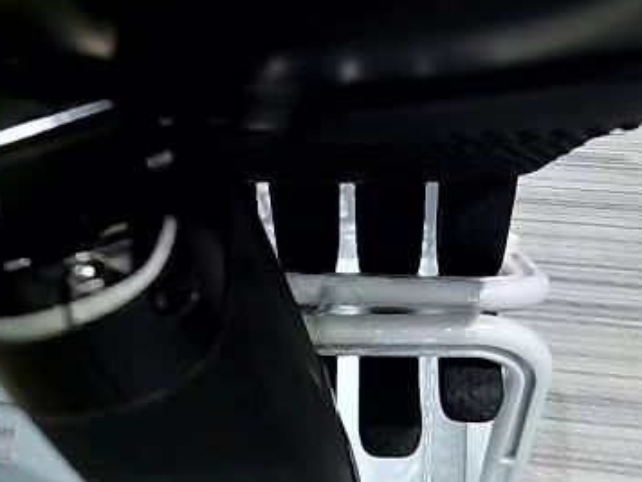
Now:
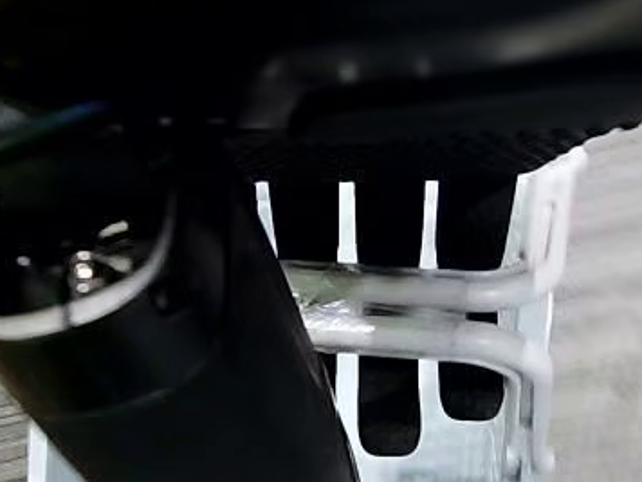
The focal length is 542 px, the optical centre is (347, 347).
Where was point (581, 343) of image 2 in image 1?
out of view
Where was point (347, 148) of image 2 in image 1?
on the gripper
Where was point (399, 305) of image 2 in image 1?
moved
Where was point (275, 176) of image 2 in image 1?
on the gripper
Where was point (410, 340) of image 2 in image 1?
moved
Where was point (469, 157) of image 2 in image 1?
on the gripper
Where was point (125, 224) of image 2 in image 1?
on the gripper
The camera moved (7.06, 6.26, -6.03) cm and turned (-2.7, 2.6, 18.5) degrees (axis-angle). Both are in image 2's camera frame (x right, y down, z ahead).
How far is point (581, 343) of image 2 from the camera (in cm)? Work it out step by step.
In image 1: out of view, so can't triangulate
Depth by eye ≈ 67.7 cm
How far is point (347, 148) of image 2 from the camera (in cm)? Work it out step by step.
In image 1: it moves with the camera, so can't triangulate
Depth by eye ≈ 6.4 cm
